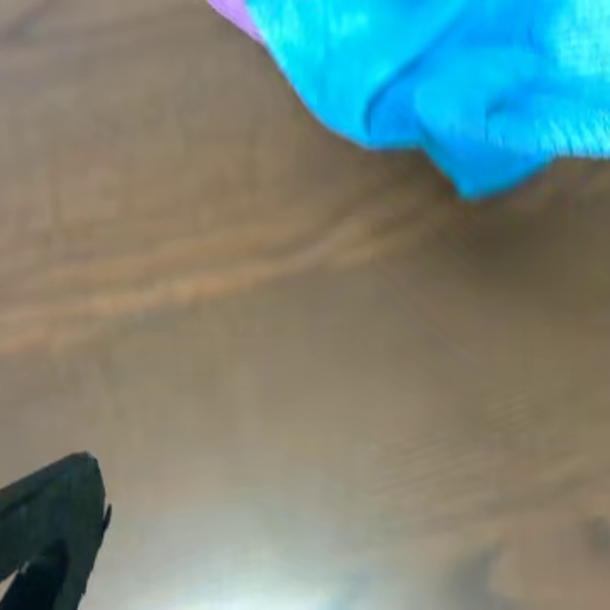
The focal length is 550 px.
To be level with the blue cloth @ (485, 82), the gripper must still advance 25.7 centimetres.
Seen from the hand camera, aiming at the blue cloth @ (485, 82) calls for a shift up.
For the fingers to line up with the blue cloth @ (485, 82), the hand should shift 6.4 centimetres right.
